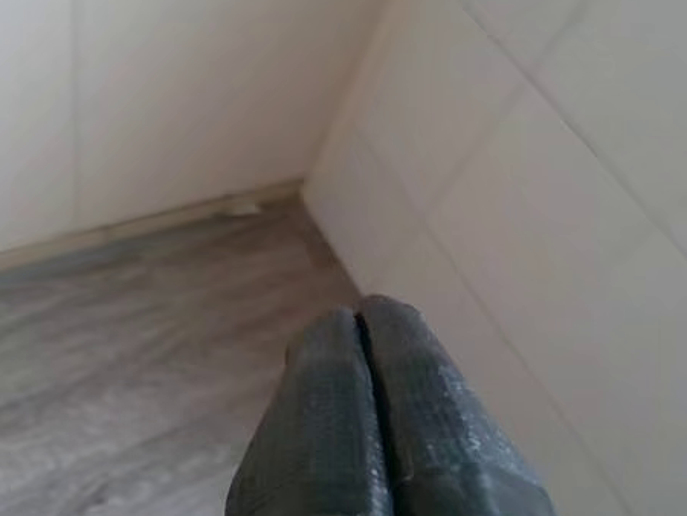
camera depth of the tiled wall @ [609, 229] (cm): 61
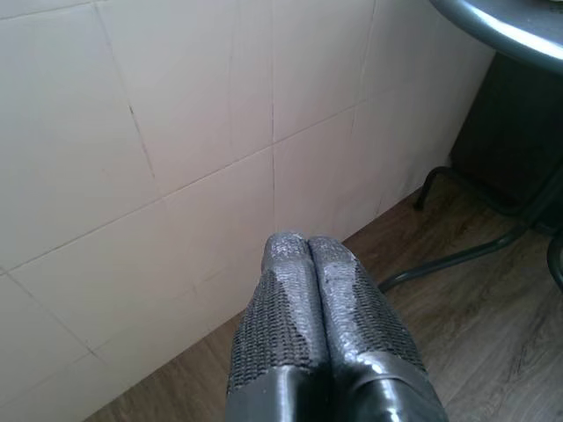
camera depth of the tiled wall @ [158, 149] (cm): 43
